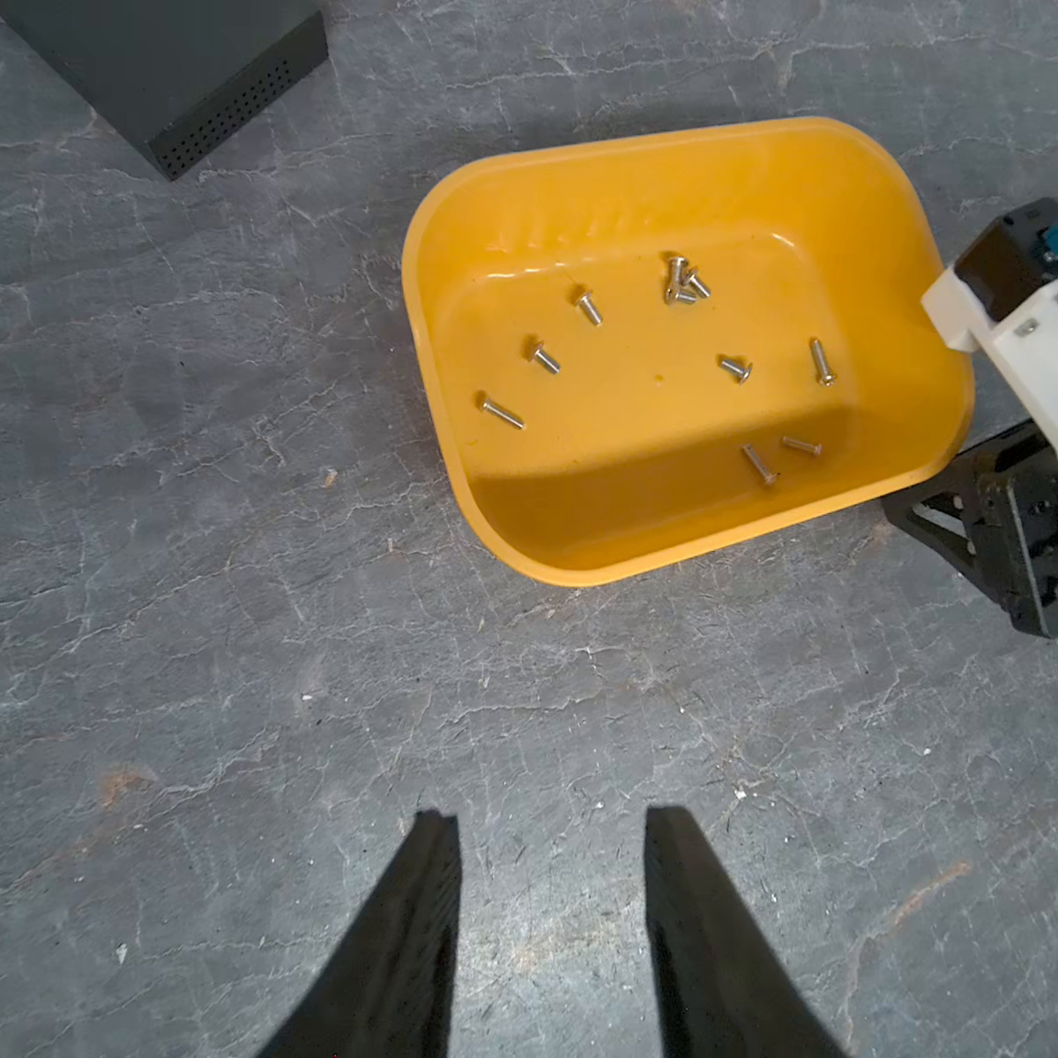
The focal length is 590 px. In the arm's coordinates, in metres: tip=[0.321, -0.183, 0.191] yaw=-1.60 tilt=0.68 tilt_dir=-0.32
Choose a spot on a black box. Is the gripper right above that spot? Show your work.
Black box: pixel (179, 68)
Going straight down, the gripper lands at: (454, 708)
Offset right in the image ≈ -0.124 m
Offset up in the image ≈ 0.254 m
Image right, in the arm's axes = (cos(yaw), sin(yaw)) = (cos(-1.60), sin(-1.60)) = (-0.029, -1.000)
Image up, in the arm's axes = (-sin(yaw), cos(yaw)) = (1.000, -0.029)
Move = offset right × image right + offset up × image up = -0.124 × (-0.029, -1.000) + 0.254 × (1.000, -0.029) = (0.258, 0.117) m
Goal = tip + move = (0.321, -0.183) + (0.258, 0.117) = (0.579, -0.066) m
Distance to move = √(0.258² + 0.117²) = 0.283 m
Lined up (within 0.02 m)? 0.283 ≥ 0.02, so no
